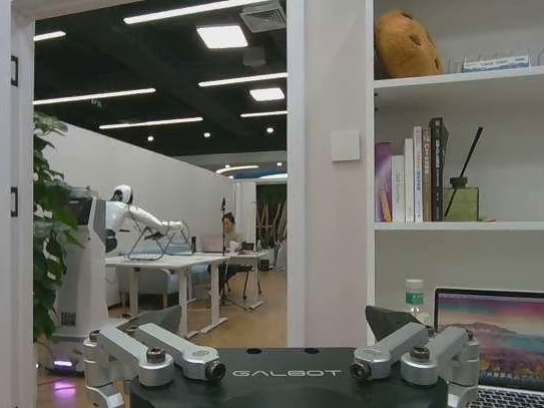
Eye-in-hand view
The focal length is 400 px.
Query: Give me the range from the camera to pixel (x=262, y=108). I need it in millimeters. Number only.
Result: 6899
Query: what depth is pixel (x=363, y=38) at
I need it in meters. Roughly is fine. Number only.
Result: 1.24
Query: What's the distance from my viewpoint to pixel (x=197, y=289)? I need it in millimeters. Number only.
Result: 5537
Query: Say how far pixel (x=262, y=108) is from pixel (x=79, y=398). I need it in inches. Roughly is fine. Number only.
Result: 217
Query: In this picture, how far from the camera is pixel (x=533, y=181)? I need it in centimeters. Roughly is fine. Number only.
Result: 110
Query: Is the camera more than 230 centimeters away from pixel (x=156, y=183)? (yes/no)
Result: Yes.
